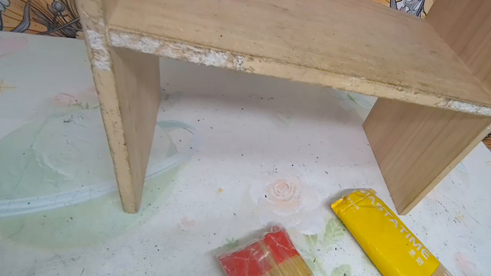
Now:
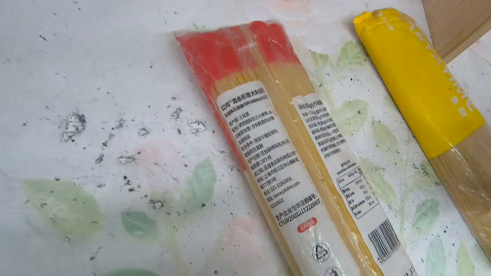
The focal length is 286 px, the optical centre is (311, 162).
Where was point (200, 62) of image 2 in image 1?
[235, 275]
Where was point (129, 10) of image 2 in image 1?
[187, 241]
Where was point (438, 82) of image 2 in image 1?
[398, 241]
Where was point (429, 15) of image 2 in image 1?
[387, 179]
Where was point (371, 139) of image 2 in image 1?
out of view
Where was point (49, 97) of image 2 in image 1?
out of view
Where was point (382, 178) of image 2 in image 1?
out of view
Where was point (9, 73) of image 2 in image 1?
out of view
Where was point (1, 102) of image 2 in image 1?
out of view
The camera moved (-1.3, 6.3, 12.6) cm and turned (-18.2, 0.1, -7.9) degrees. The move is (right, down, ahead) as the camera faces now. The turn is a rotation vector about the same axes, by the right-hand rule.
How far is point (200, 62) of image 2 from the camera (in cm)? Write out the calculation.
In image 1: (235, 275)
Lens distortion: small, but non-square pixels can throw off triangulation
Depth by eye ≈ 19.2 cm
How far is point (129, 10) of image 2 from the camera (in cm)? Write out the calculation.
In image 1: (187, 241)
Lens distortion: small, but non-square pixels can throw off triangulation
Depth by eye ≈ 21.0 cm
